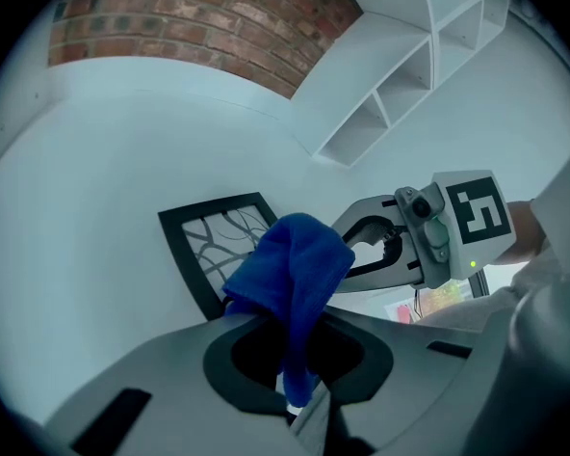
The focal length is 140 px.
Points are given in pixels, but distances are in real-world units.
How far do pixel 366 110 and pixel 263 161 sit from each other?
0.50 m

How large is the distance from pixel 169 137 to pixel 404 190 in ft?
1.00

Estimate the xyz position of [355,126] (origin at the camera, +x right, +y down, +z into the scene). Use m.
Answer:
(0.286, -0.420, 0.494)

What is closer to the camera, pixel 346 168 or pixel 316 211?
pixel 316 211

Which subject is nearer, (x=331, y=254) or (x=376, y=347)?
(x=376, y=347)

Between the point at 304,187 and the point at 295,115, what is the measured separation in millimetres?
320

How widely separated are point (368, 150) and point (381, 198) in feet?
1.75

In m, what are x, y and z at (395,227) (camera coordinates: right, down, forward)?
(0.108, -0.002, 0.121)

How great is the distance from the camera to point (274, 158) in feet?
0.93

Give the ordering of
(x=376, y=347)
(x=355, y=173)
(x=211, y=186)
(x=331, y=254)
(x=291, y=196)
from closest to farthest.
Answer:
(x=376, y=347), (x=331, y=254), (x=211, y=186), (x=291, y=196), (x=355, y=173)

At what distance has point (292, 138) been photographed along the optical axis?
0.41 metres

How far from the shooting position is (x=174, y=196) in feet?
0.42

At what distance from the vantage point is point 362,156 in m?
0.54

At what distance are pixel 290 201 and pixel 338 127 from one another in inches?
11.19

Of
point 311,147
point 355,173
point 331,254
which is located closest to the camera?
point 331,254

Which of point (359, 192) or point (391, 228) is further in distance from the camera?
point (359, 192)

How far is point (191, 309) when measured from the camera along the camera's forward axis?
0.317 feet

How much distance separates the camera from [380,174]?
0.55m

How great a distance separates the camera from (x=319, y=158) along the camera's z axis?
0.43 m

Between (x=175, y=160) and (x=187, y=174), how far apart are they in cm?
2.8

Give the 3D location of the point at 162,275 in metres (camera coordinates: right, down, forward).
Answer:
(-0.101, 0.038, 0.096)

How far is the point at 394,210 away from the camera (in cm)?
12.5

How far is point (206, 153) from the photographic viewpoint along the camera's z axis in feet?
0.61
